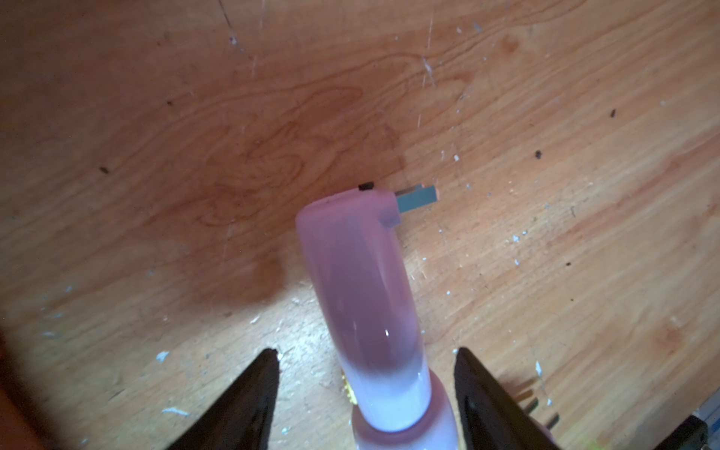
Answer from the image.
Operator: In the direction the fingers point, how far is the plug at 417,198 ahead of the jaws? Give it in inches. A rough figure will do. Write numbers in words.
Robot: two inches
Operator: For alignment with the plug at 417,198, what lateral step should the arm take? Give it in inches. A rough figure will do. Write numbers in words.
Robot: right by one inch
